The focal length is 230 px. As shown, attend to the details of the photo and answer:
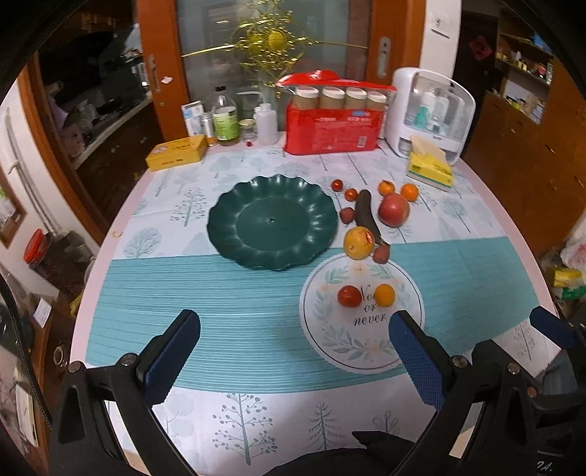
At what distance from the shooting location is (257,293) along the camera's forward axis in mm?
336

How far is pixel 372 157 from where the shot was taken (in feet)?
1.924

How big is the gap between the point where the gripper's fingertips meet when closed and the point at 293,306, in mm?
200

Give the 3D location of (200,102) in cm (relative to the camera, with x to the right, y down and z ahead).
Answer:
(-29.9, -47.8, 57.9)

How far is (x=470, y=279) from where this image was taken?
33.8 centimetres

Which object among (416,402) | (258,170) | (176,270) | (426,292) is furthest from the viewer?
(258,170)

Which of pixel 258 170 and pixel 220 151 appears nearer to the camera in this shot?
pixel 258 170

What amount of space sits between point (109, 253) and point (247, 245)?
330 mm

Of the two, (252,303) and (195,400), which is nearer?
(195,400)

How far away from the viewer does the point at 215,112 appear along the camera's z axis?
0.551 m

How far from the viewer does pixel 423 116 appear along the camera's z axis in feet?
1.760

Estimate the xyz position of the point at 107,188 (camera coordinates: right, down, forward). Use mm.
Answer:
(-1187, -389, 1053)

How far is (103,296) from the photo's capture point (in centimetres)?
32.0

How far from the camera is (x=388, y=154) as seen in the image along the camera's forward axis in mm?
608

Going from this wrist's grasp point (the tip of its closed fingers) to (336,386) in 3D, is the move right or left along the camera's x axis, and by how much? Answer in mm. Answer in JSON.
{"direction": "right", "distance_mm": 59}

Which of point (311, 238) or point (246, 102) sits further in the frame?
point (246, 102)

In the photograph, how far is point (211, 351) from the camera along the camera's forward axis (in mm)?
279

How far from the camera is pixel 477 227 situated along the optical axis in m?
0.424

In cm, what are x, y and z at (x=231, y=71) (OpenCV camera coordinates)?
(-19.1, -56.5, 53.5)

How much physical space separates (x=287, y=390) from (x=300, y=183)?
38.7cm

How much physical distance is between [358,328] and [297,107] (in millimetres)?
482

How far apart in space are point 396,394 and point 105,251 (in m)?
0.621

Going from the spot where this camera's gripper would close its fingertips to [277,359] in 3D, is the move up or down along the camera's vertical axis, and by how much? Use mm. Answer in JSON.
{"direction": "down", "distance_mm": 114}

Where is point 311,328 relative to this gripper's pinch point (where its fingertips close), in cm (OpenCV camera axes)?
(2.9, 7.8, 17.2)

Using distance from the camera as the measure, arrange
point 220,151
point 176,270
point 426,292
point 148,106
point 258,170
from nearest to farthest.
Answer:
point 426,292 < point 176,270 < point 258,170 < point 220,151 < point 148,106

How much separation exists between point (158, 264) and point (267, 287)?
0.215m

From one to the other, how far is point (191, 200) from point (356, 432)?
0.538m
